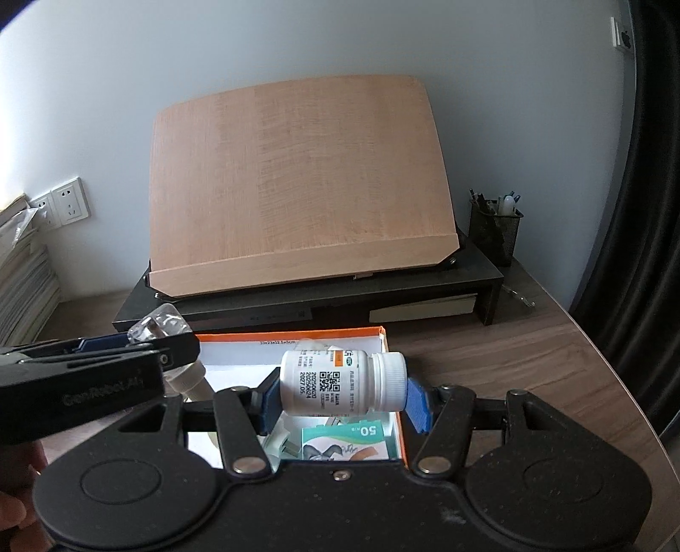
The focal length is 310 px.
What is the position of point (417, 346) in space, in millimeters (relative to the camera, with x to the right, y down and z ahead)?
(88, 57, 363)

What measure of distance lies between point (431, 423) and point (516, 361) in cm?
29.8

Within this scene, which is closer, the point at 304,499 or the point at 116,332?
the point at 304,499

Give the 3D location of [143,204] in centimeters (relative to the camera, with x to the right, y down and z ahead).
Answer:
(-33.4, -15.8, 44.4)

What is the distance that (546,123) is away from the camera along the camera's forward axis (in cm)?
42.6

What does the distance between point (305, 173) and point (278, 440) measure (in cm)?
28.5

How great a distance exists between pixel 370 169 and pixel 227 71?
0.265 m

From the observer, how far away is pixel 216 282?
1.100 feet

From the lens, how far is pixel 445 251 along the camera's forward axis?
348 millimetres

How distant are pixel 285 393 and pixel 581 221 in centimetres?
73.9

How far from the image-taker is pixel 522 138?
1.456 ft

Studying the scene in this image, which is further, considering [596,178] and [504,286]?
[596,178]

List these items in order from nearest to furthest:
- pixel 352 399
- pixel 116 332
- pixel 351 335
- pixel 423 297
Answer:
1. pixel 352 399
2. pixel 351 335
3. pixel 423 297
4. pixel 116 332

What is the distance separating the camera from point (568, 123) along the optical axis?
42.3 cm

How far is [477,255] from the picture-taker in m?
0.377

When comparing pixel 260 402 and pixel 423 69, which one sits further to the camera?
pixel 423 69

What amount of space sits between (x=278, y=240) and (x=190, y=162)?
0.524 ft

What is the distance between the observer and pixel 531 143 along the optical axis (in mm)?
449

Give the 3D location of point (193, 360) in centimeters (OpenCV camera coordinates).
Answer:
(-8.5, 3.6, 16.5)

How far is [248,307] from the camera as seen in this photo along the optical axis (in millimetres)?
325

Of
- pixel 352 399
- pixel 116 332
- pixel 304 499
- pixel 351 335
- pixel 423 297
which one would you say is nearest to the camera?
pixel 304 499

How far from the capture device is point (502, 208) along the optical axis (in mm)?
432

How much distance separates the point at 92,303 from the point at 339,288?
523 mm
